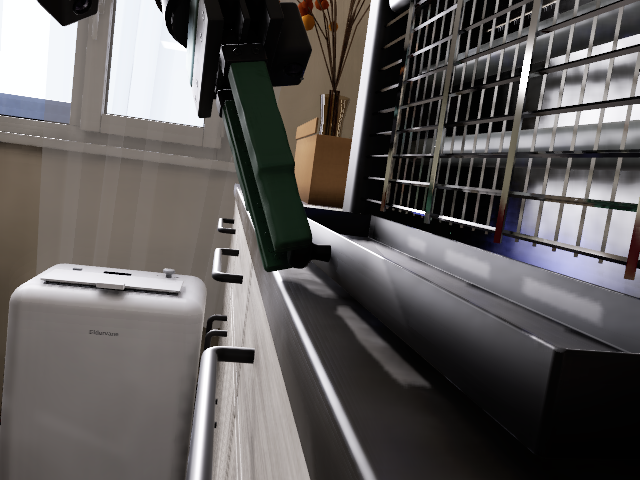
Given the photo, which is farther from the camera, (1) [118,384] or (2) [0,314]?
(2) [0,314]

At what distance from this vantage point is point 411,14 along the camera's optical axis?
15.48 inches

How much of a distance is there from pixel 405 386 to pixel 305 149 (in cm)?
103.8

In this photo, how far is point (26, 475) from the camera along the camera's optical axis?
1.29 meters

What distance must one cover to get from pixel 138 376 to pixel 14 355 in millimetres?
271

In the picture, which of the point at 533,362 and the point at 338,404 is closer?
the point at 533,362

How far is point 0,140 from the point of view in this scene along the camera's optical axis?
165.7 centimetres

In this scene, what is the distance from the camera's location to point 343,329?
0.678 ft

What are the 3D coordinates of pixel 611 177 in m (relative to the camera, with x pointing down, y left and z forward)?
(-0.034, -0.160, 0.310)

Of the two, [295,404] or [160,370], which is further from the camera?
[160,370]

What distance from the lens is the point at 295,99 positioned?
6.032 ft

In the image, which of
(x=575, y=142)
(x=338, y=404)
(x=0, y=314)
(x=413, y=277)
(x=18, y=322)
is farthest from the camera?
(x=0, y=314)

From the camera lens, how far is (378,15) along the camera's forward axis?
1.512 feet

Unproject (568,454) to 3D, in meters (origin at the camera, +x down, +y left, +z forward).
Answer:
(0.042, -0.048, 0.109)

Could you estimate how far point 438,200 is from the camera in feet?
1.59

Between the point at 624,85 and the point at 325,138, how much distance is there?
29.81 inches

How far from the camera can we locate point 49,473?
4.264ft

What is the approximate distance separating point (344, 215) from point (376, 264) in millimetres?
256

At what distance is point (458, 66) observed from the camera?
0.40 meters

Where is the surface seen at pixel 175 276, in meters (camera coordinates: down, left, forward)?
(0.100, 0.397, 1.552)

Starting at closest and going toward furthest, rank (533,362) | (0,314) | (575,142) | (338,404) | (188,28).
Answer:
(533,362) → (338,404) → (575,142) → (188,28) → (0,314)

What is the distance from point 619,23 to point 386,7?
262 millimetres

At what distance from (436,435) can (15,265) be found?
190.9cm
